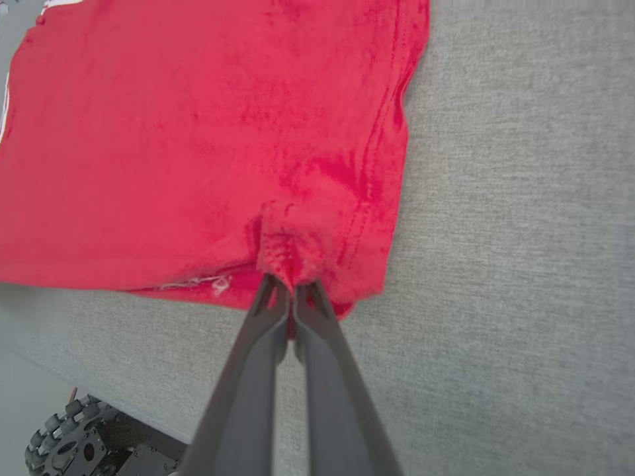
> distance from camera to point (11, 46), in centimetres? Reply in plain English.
37.0 centimetres from the camera.
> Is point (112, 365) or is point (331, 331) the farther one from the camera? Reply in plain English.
I'd go with point (112, 365).
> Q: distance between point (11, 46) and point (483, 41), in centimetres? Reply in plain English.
Roughly 55.3 centimetres.
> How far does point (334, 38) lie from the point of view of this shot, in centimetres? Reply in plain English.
Point (334, 38) sits about 17.7 centimetres away.
